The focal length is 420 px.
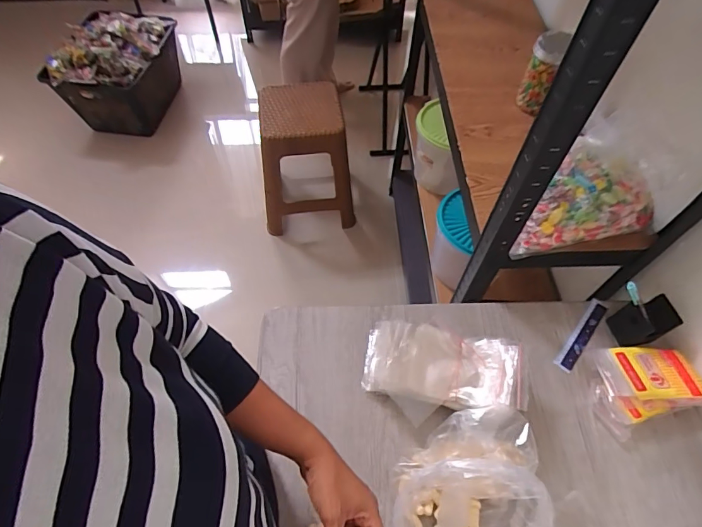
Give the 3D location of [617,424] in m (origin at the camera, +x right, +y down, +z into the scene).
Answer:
(0.392, 0.238, 0.621)

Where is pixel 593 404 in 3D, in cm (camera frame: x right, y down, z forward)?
(37.5, 21.8, 65.3)

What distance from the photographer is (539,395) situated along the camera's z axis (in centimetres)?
66.0

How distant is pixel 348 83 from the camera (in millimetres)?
2053

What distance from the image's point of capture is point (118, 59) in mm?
1585

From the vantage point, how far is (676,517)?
0.572m

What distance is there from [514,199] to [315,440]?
411 mm

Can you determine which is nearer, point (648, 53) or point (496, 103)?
point (648, 53)

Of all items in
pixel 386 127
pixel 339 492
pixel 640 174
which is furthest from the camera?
pixel 386 127

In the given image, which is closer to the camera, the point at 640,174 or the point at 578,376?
the point at 640,174

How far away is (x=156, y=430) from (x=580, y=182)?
64.2 cm

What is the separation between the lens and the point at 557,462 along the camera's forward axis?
610 mm

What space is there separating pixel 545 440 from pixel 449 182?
0.784 m

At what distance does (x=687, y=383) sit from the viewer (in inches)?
25.03

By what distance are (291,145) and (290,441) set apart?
1.047 m

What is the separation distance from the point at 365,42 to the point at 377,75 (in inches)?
9.18

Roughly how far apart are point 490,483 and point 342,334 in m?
0.318

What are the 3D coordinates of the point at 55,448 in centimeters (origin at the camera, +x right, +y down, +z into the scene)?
(-13.6, 8.5, 19.4)

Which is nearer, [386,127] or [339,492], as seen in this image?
[339,492]

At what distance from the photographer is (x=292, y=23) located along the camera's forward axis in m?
1.642

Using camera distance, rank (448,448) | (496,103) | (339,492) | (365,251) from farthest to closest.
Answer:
1. (365,251)
2. (496,103)
3. (448,448)
4. (339,492)

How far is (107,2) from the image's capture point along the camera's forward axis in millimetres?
2126

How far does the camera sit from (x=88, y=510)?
0.200 metres
